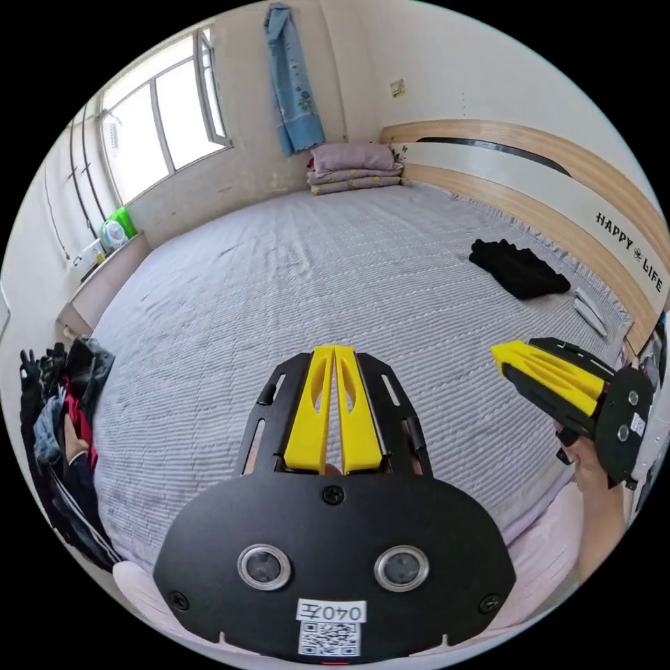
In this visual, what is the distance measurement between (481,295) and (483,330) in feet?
0.41

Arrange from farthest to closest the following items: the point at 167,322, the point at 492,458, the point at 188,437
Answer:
the point at 167,322 → the point at 188,437 → the point at 492,458

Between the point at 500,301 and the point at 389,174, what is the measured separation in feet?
5.12

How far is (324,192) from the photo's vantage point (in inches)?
51.91

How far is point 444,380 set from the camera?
11.62 inches

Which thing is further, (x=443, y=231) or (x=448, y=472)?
(x=443, y=231)

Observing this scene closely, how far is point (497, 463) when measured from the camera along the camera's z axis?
0.20 metres

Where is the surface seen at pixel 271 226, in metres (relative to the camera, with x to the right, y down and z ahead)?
(-0.372, -0.613, 0.930)

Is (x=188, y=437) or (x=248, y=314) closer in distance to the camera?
(x=188, y=437)

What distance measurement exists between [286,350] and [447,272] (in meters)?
0.47

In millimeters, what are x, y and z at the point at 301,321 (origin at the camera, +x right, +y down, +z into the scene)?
(-84, -39, 423)

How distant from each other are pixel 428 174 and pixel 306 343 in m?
1.58

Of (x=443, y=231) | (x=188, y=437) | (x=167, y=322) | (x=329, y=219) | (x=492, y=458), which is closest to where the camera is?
(x=492, y=458)

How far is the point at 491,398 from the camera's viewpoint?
258 mm

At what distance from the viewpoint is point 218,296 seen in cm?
54.7

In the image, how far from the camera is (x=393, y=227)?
719 mm

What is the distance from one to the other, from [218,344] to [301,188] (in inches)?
78.25

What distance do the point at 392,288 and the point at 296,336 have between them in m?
0.26

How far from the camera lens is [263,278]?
1.883 ft

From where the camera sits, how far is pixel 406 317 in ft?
1.30

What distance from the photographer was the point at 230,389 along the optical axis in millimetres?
330

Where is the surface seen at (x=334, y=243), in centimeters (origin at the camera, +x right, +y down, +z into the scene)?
(-2.0, -35.1, 67.1)

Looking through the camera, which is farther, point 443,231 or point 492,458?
point 443,231
